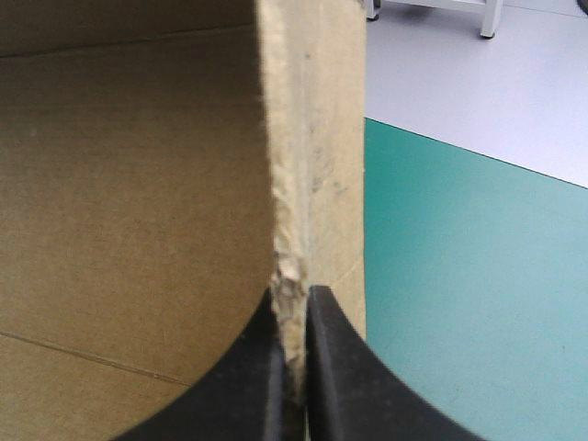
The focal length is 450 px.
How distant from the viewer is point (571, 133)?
1.696 meters

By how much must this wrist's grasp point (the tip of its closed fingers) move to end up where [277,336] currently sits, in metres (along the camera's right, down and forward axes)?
(-0.004, -0.005, -0.031)

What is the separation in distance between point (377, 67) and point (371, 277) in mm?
1772

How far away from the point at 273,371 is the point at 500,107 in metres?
1.998

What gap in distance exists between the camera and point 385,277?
556 mm

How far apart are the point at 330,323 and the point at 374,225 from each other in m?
0.517

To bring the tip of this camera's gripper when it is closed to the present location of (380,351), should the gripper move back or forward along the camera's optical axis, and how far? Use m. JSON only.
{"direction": "forward", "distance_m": 0.382}

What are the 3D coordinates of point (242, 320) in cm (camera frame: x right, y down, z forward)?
(-2.6, 6.2, 23.4)

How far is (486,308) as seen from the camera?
511mm

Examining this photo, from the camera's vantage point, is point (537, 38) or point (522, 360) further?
point (537, 38)

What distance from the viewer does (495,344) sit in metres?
0.486

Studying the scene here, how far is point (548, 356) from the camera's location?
47.0cm

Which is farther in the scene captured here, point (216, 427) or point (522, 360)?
point (522, 360)

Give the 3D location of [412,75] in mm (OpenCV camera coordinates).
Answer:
(544, -560, 2069)

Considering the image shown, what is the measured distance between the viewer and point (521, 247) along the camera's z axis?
546mm

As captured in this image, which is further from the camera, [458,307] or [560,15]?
[560,15]

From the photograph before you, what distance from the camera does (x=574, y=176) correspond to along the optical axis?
5.189 feet

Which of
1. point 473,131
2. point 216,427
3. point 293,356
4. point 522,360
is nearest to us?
point 216,427

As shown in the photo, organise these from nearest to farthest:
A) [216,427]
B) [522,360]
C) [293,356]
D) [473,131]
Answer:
[216,427], [293,356], [522,360], [473,131]

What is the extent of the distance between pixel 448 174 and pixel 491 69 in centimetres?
160.5

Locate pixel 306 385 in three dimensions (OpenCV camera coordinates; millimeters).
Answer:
(3, 40, 98)

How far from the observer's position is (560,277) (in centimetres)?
51.7

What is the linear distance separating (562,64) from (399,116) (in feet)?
2.366

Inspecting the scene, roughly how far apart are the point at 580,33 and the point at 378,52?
0.877m

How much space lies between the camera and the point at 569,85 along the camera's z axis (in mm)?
1848

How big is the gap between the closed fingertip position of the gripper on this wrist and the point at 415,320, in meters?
0.432

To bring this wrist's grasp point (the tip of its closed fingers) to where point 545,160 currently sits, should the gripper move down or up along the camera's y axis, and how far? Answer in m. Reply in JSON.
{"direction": "up", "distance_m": 0.172}
